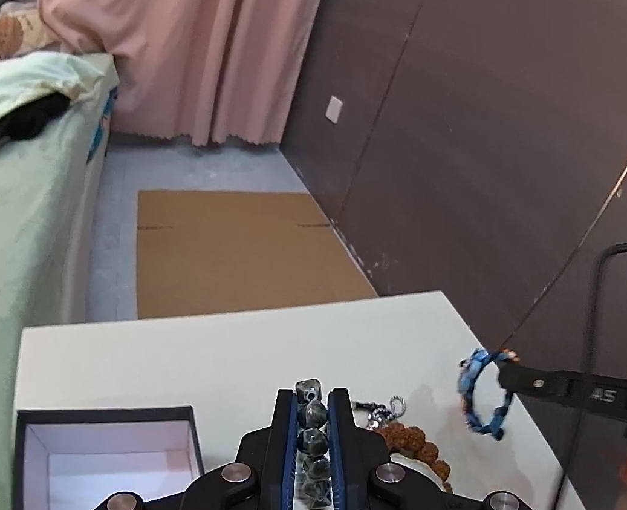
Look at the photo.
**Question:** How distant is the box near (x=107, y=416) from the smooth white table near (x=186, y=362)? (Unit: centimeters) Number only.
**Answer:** 10

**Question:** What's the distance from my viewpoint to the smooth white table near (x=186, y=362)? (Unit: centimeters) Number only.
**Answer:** 27

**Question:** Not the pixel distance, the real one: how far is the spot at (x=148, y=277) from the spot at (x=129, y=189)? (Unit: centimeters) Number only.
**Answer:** 49

